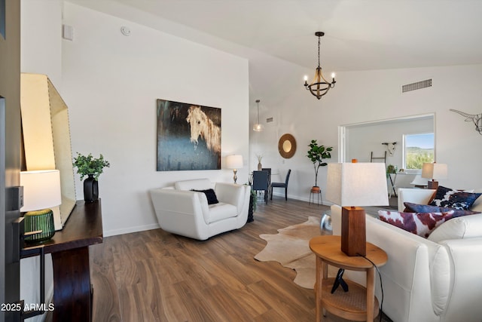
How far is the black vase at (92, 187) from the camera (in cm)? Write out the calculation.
Endpoints: (90, 175), (91, 202)
True size ≈ 32.0 cm
Size in the image = √((91 - 90)² + (202 - 175)²) = 27 px
Focal length ≈ 230 px
Distance from the camera = focal length · true size / size in the image = 230 · 32.0 / 27 = 272.6 cm
